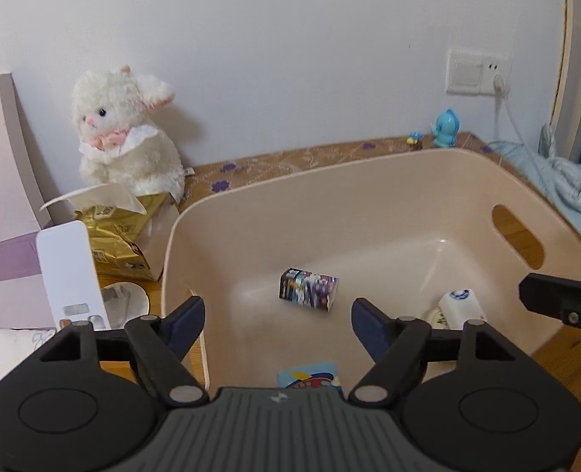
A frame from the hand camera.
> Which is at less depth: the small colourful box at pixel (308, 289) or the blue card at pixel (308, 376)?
The nearer one is the blue card.
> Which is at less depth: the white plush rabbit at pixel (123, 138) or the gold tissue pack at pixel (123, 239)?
The nearer one is the gold tissue pack.
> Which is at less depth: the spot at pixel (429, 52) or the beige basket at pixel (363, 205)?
The nearer one is the beige basket at pixel (363, 205).
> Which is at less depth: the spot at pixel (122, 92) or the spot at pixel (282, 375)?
The nearer one is the spot at pixel (282, 375).
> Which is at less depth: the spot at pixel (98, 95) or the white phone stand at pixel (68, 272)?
The nearer one is the white phone stand at pixel (68, 272).
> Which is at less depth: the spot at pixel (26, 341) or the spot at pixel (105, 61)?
The nearer one is the spot at pixel (105, 61).
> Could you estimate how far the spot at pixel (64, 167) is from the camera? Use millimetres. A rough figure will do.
It's about 471 millimetres away.
